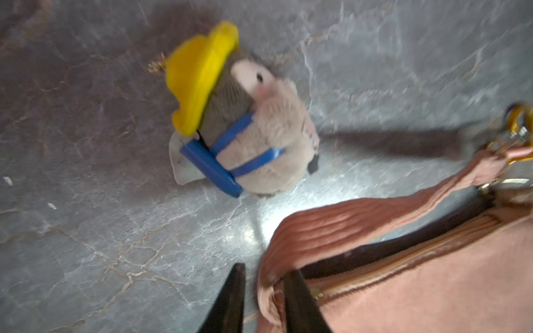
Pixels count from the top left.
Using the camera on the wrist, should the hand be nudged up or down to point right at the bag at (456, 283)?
Down
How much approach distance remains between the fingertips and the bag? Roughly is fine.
5 cm
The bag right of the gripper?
Yes
